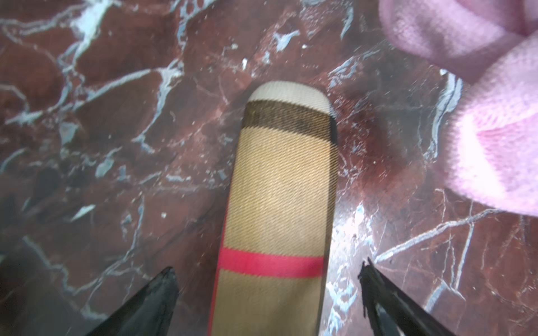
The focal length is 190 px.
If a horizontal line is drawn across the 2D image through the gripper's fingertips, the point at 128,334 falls below it.
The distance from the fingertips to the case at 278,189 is 40 mm.
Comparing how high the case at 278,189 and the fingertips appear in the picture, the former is higher.
